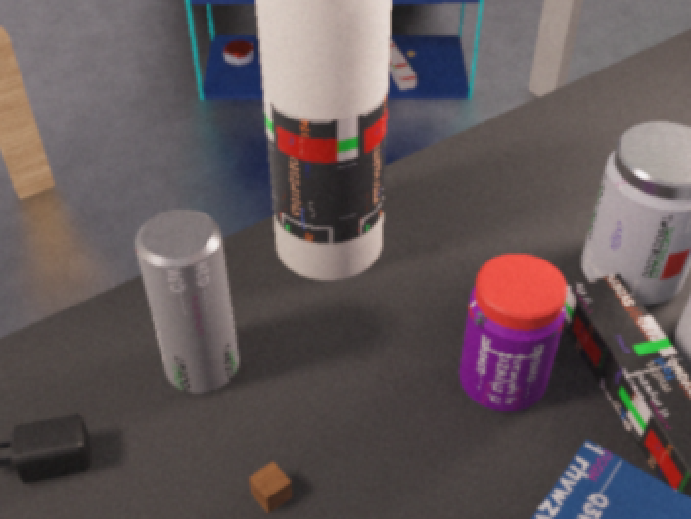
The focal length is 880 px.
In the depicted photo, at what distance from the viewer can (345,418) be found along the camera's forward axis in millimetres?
612

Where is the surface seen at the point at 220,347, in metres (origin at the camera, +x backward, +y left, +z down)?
(-0.600, 0.086, 0.060)

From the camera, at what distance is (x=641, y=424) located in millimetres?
584

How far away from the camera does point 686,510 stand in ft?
1.385

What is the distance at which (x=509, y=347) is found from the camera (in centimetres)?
56.1

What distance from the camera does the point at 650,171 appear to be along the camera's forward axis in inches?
24.07

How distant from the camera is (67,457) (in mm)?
563

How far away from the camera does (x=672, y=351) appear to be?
60.5 centimetres

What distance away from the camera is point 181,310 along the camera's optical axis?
561mm

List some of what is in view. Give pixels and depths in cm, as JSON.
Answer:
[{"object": "plug", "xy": [46, 449], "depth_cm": 55.9}, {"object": "jar", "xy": [652, 208], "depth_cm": 61.6}]
